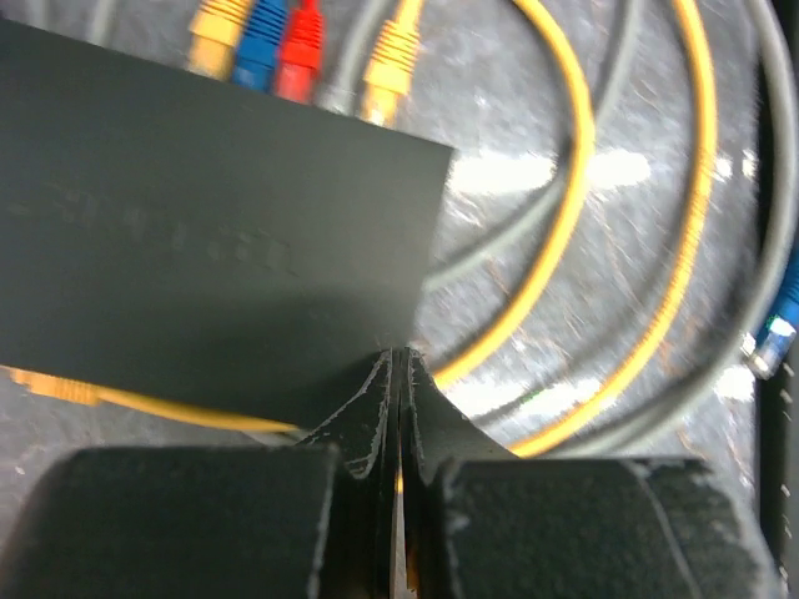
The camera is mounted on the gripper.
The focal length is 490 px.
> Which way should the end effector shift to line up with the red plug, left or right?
Left
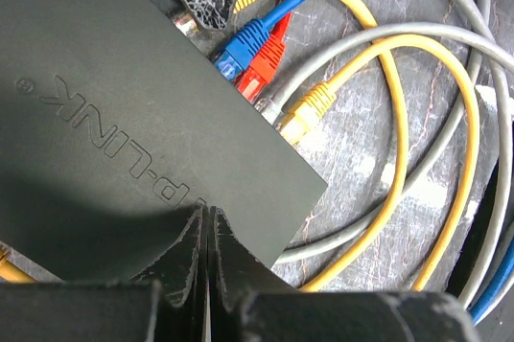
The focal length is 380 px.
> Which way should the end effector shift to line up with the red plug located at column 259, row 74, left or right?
Right
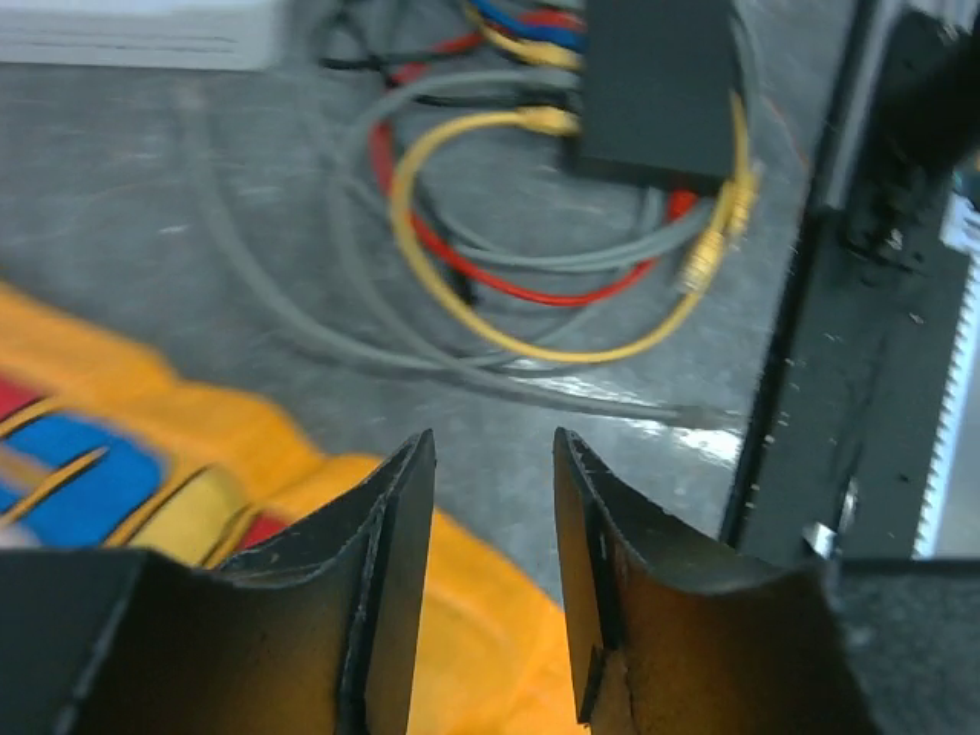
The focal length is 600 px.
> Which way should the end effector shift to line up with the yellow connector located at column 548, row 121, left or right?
Right
